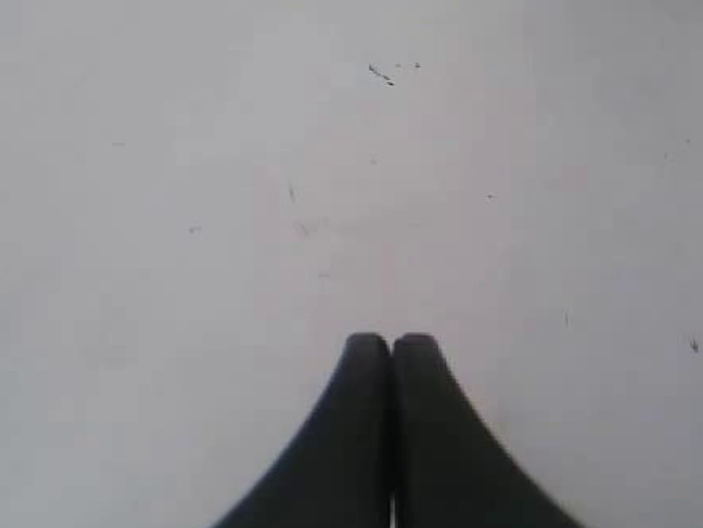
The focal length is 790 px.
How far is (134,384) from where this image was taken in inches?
9.20

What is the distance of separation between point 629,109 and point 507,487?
0.269 metres

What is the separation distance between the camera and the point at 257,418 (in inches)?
9.11

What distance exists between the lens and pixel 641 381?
249 mm

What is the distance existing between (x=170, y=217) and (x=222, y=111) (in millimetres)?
51

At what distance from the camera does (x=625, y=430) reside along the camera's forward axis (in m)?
0.240

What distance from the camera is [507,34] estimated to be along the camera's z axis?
0.332 m

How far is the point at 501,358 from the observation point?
24.8 cm

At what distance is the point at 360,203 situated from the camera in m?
0.275

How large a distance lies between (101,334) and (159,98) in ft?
0.318

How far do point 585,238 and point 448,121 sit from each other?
2.70 inches

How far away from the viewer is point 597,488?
9.03 inches

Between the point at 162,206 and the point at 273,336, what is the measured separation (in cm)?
6.1

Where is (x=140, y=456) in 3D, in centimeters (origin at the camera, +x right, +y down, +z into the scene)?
(-5.7, 5.1, 22.4)

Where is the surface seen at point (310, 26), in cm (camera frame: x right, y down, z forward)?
(-1.7, -9.9, 32.2)

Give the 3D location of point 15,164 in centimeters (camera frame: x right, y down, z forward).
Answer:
(-11.3, -3.4, 26.9)

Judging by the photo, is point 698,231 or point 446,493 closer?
point 446,493

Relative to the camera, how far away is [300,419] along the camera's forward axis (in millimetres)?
232

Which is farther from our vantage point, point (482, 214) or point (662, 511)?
point (482, 214)

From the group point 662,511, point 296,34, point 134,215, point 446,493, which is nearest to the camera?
point 446,493

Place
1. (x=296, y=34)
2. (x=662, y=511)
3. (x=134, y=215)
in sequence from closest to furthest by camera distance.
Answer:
(x=662, y=511)
(x=134, y=215)
(x=296, y=34)

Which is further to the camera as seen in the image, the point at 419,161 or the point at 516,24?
the point at 516,24

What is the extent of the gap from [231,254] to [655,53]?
0.680 ft
